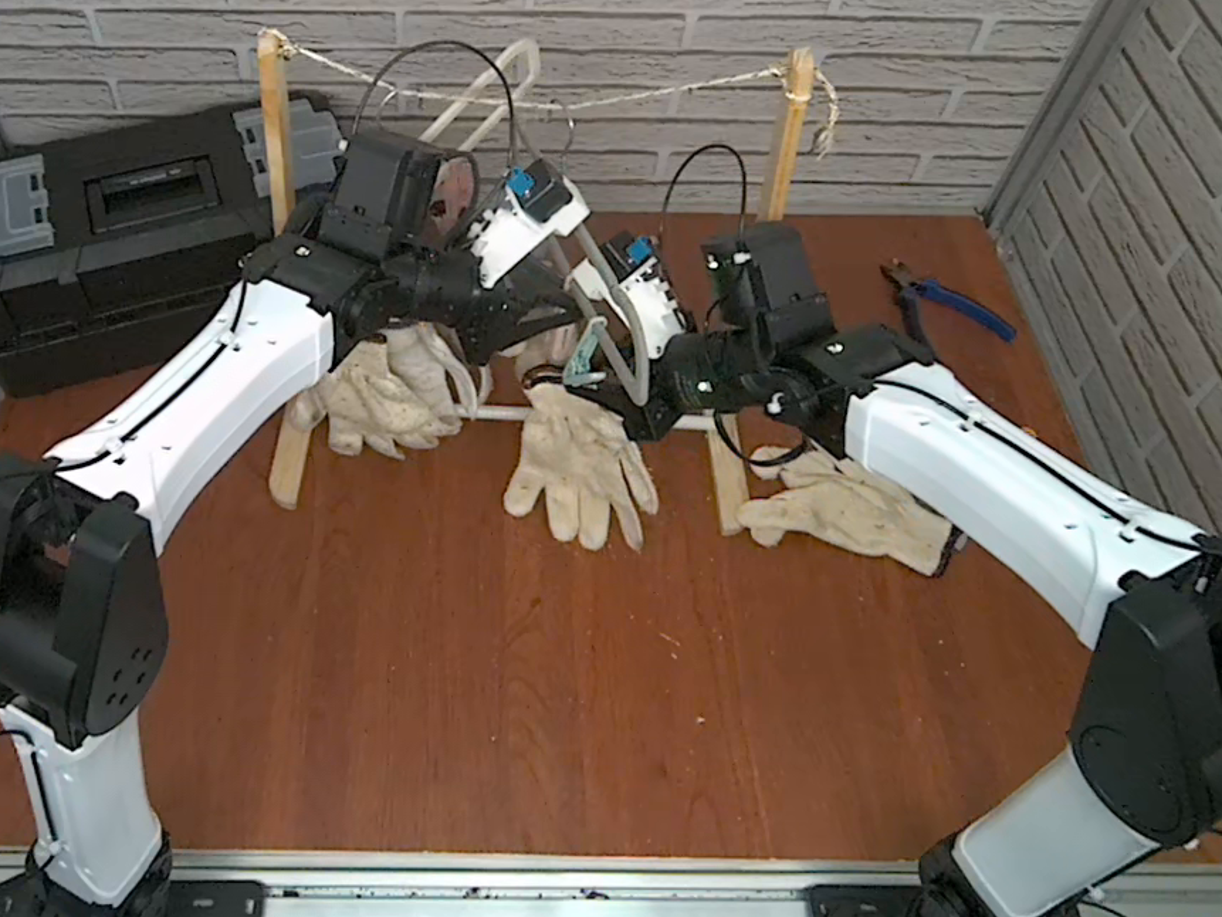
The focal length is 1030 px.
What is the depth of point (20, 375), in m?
0.990
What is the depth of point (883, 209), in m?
1.261
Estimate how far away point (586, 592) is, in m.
0.931
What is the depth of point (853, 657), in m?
0.900
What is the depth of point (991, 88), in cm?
113.8
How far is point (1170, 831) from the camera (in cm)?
46.5
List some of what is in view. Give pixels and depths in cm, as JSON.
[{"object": "black plastic toolbox", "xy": [91, 266], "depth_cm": 95.0}]
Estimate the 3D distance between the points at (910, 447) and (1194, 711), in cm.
17.5
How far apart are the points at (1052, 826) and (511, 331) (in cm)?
43.9
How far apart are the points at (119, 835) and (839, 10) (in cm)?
97.6
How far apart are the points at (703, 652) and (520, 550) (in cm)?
18.4
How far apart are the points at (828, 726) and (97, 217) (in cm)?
79.4
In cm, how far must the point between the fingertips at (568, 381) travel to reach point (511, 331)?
10.7
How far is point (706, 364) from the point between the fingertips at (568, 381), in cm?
14.3
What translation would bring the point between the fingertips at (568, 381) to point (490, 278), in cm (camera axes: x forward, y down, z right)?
-11.0, -8.0, -6.7
